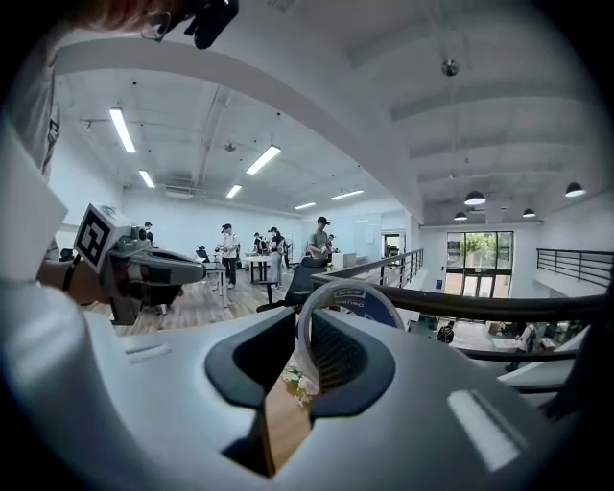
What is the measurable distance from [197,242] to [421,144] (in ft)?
26.163

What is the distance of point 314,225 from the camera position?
567.1 centimetres

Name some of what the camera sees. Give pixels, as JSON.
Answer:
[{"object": "roll", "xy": [350, 301]}]

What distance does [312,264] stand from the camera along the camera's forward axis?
2.041m

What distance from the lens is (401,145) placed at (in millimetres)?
2891

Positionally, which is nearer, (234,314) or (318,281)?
(318,281)

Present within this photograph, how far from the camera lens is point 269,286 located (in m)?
1.746

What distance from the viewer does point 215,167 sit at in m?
3.863

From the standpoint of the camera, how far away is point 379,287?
0.638 m

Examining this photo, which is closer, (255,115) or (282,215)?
(255,115)

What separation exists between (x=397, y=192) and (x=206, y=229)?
6.370 m

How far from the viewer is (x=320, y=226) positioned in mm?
2737

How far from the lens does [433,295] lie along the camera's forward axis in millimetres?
457

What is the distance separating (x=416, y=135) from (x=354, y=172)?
7.649ft

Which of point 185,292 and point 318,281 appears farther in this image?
point 185,292

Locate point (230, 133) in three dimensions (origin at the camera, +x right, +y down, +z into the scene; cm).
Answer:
(-171.2, -242.0, 258.4)

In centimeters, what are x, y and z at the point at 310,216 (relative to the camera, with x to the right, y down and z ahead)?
(12.9, -105.3, 592.6)

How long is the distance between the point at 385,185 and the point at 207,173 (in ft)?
17.319
